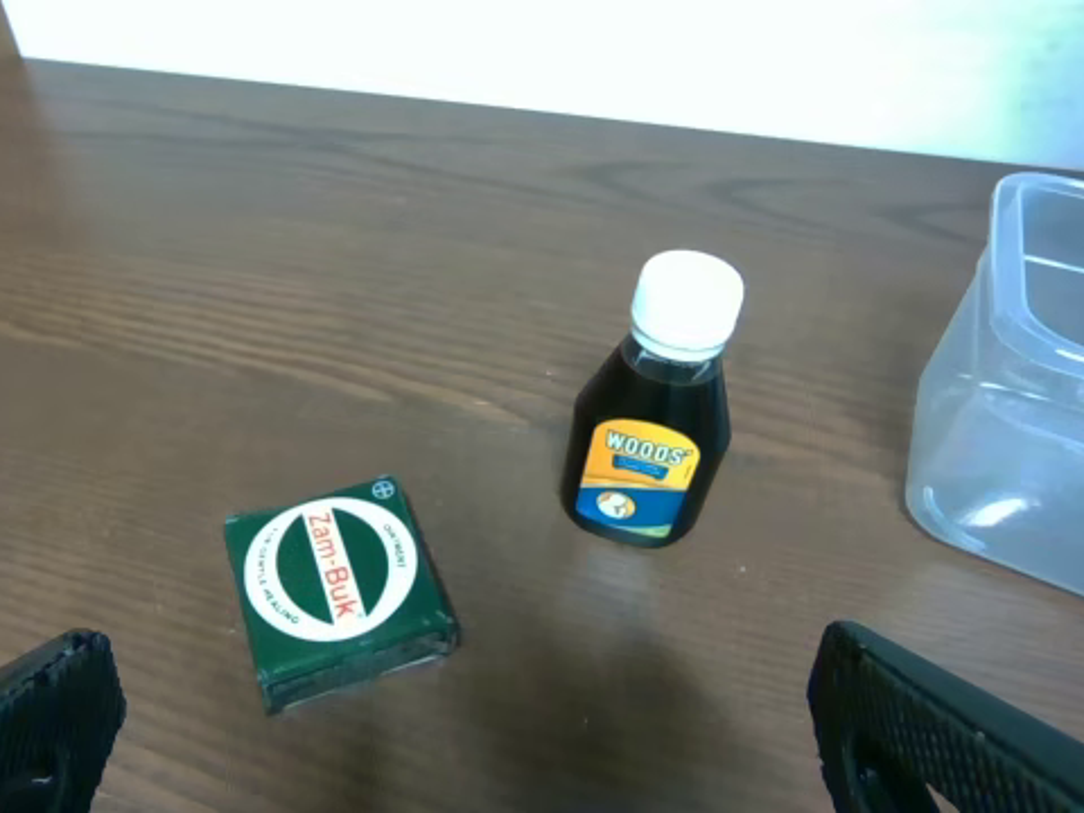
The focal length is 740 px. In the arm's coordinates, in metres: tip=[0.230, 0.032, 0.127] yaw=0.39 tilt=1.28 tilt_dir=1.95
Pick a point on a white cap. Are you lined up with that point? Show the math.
White cap: pixel (692, 283)
Spot straight below the gripper: below the image
Offset right in the image ~ 0.073 m
Offset up in the image ~ 0.135 m
Image right, in the arm's axes = (cos(yaw), sin(yaw)) = (cos(0.39), sin(0.39)) = (0.925, 0.380)
Image up, in the arm's axes = (-sin(yaw), cos(yaw)) = (-0.380, 0.925)
Move = offset right * image right + offset up * image up = 0.073 * (0.925, 0.380) + 0.135 * (-0.380, 0.925) = (0.016, 0.153) m
New position = tip + move = (0.230, 0.032) + (0.016, 0.153) = (0.246, 0.185) m
Length of the move = sqrt(0.016**2 + 0.153**2) = 0.154 m
Lined up (within 0.02 m)? 0.154 >= 0.02, so no
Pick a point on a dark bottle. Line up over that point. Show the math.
Dark bottle: pixel (651, 409)
Spot straight below the gripper: below the image
Offset right in the image ~ 0.069 m
Offset up in the image ~ 0.126 m
Image right, in the arm's axes = (cos(yaw), sin(yaw)) = (cos(0.39), sin(0.39)) = (0.925, 0.380)
Image up, in the arm's axes = (-sin(yaw), cos(yaw)) = (-0.380, 0.925)
Move = offset right * image right + offset up * image up = 0.069 * (0.925, 0.380) + 0.126 * (-0.380, 0.925) = (0.016, 0.143) m
New position = tip + move = (0.230, 0.032) + (0.016, 0.143) = (0.246, 0.175) m
Length of the move = sqrt(0.016**2 + 0.143**2) = 0.144 m
Lined up before the move (within 0.02 m)? 0.144 >= 0.02, so no
